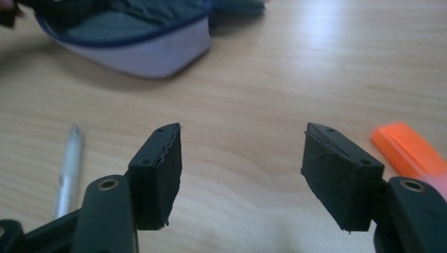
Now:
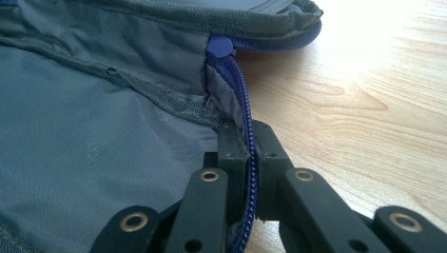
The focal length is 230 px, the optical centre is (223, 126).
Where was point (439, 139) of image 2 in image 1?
[283, 52]
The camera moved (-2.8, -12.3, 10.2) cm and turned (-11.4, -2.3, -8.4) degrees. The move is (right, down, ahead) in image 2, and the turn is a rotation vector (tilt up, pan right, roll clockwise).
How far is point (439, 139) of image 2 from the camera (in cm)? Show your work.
Same point in image 1: (283, 52)
Lens distortion: small
Without the rotation = (283, 52) rotated by (11.4, 2.3, 8.4) degrees = (313, 8)
Parallax in y = 8 - 139 = -131 px
Pixels from centre = 8 - 126 = -118 px
Depth = (focal length · move down - pixels from centre · move ahead) / parallax = (230 · (-12.3) - (-118) · 10.2) / (-131) = (-2829 - (-1203.6)) / (-131) = -1625.4 / (-131) = 12.4 cm
